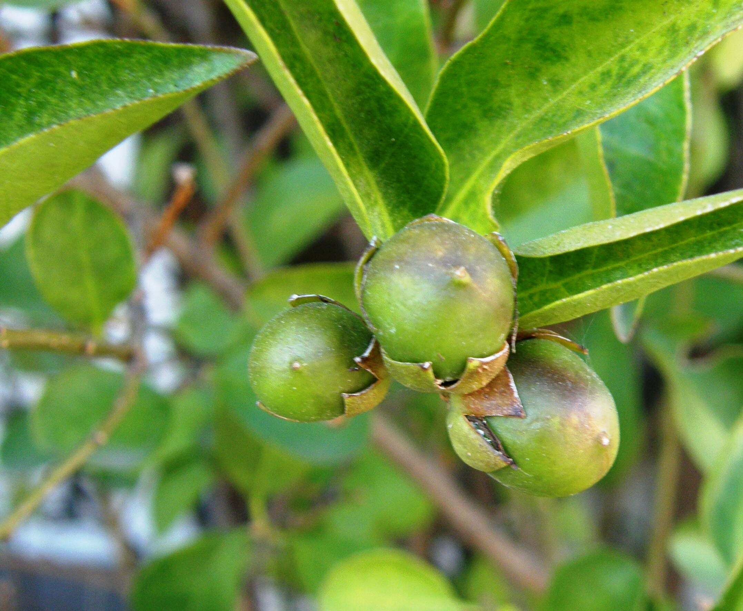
Q1. How far is the twig at (663, 502) from me, looking through this camera? In millimetres, please. Leave out the unit.
A1. 231

Q2. Would a ruler show the green unripe fruit at (547, 425) as wider than 30 millimeters?
A2. No

Q3. How wide is the twig at (663, 502), so I know how far to open the claw? In millimetres, please. Leave out the unit.
A3. 4

Q4. Quick check: width of the round green berry at (438, 296)? In millimetres, please. Leave out the unit.
A4. 15

Q5. Estimate the physical length of the fruit cluster at (445, 356) from the picture. In millimetres, please. Leave out the unit.
A5. 35

Q6. If I drew a straight line from the green unripe fruit at (547, 425) to the fruit cluster at (445, 356), how long would it be? In millimetres, please. Leave out the unit.
A6. 13

